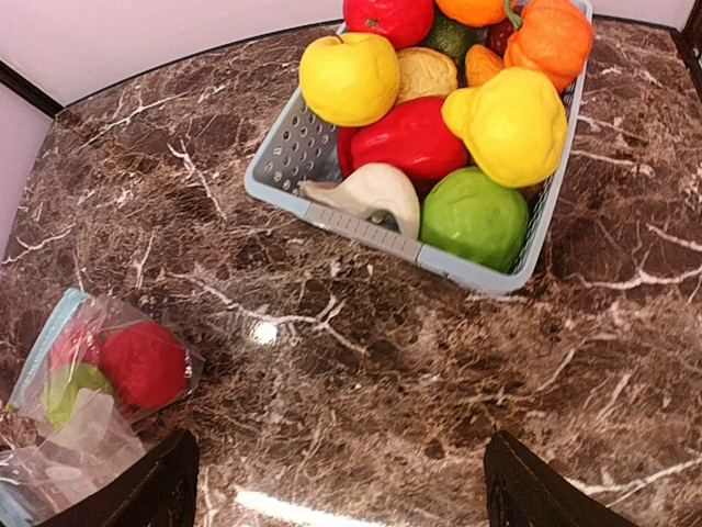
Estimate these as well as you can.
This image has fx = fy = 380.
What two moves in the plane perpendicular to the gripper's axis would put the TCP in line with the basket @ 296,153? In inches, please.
1.5 inches to the left, 1.6 inches up
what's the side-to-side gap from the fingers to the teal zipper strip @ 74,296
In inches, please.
7.0 inches to the left
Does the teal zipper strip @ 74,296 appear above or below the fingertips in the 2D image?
above
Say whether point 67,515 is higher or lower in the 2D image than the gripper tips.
lower
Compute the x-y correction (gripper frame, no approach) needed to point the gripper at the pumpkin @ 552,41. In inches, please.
5.4 inches to the right, 5.4 inches up
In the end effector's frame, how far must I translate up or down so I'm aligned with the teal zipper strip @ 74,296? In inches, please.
0.8 inches down
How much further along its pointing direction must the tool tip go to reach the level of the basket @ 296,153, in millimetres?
~253 millimetres
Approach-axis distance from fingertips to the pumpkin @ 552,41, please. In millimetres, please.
~174 millimetres
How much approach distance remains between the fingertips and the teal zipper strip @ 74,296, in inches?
~4.5 inches
